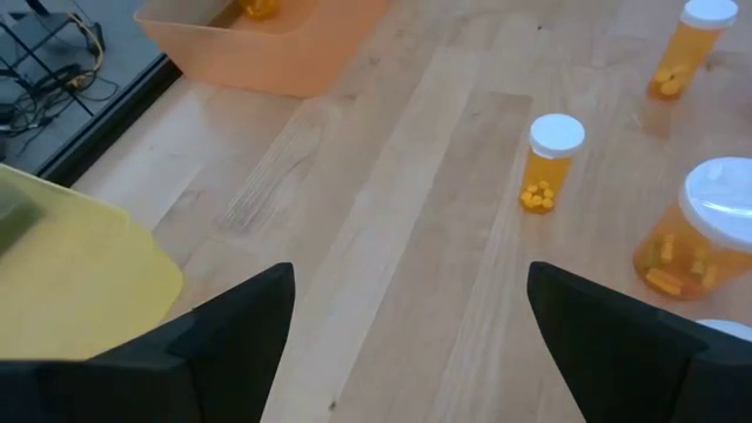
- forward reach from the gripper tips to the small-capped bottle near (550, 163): 10 cm
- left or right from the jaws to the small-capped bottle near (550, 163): right
